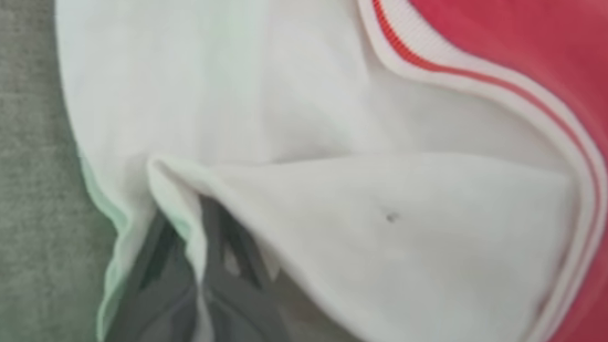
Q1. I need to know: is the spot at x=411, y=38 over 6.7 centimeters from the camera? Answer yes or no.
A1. Yes.

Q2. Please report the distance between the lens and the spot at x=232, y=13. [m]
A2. 0.105 meters.

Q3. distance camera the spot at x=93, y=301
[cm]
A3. 8.2 centimeters.

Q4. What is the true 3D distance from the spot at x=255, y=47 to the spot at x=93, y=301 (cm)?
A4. 5.6 centimeters.

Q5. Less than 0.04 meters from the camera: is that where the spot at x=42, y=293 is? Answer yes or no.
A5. No.

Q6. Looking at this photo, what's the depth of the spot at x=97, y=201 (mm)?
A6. 86 millimeters.

